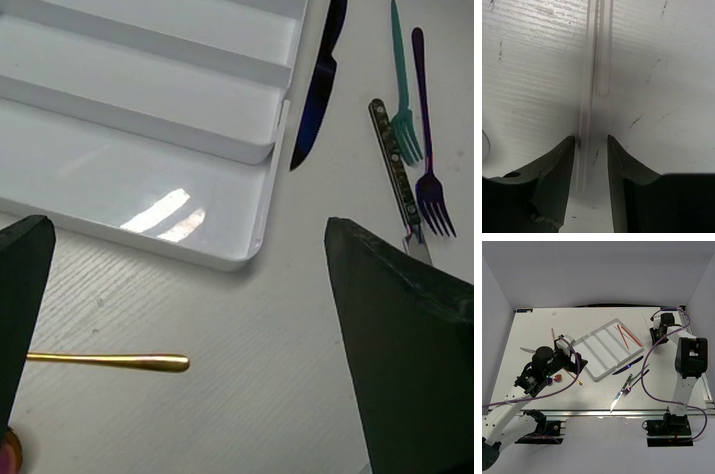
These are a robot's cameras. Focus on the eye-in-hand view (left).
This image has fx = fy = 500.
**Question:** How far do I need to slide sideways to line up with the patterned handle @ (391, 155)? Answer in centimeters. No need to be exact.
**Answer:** Right 16 centimeters

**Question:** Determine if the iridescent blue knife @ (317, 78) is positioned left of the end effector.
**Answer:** No

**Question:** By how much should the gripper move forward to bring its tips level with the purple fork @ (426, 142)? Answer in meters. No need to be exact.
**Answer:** 0.22 meters

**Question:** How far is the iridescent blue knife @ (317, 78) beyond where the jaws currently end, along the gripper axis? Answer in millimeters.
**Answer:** 270 millimeters

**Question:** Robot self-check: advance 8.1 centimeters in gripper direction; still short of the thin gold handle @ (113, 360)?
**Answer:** No

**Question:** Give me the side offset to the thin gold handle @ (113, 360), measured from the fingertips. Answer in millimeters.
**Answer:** Left 59 millimeters

